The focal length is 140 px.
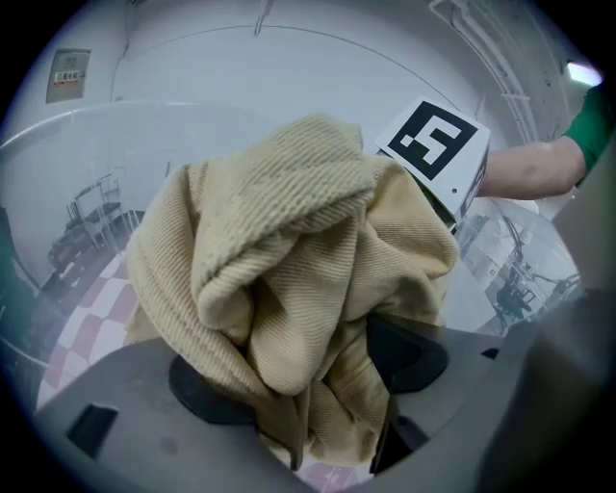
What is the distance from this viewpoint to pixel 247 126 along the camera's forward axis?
88.8cm

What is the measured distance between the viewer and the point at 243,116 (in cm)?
89.6
